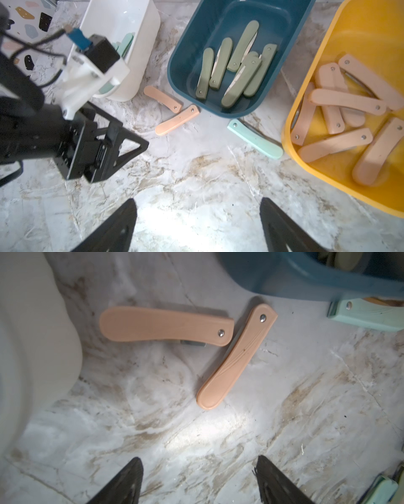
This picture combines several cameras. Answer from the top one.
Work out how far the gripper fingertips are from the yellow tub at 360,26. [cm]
33.7 cm
